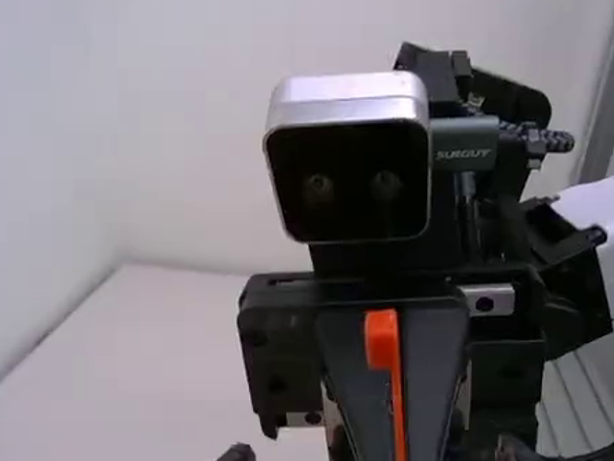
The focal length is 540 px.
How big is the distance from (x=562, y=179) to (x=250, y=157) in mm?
511

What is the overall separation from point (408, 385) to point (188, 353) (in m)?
0.691

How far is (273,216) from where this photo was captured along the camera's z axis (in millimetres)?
960

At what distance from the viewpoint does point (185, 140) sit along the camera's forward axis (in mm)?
931

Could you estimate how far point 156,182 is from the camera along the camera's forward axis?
97.0 centimetres

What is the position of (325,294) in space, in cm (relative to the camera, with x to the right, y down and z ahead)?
(0.6, 2.0, 17.3)

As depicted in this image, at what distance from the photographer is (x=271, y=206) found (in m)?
0.953

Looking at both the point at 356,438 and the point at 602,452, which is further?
the point at 602,452

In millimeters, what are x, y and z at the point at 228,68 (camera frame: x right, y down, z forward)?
(-118, -248, 872)

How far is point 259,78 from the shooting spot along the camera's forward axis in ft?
2.853

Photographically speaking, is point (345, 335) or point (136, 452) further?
point (136, 452)

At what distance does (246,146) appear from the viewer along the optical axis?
0.916 meters

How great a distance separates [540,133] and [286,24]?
2.169ft

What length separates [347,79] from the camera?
14.6 centimetres

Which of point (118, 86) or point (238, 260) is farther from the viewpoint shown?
point (238, 260)

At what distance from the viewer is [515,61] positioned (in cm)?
79.3

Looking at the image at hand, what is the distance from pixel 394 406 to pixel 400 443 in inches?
0.41
